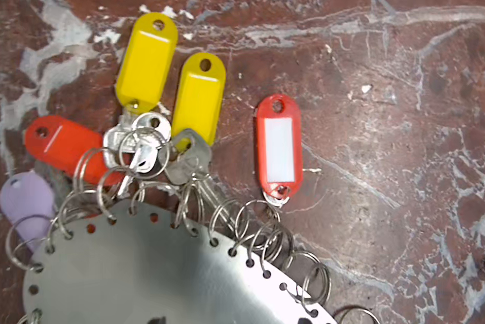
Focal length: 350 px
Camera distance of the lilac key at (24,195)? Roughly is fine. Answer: 17 cm
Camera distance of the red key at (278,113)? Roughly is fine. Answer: 17 cm
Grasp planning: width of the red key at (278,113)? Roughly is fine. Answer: 2 cm
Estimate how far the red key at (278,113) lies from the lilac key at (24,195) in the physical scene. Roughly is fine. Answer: 13 cm
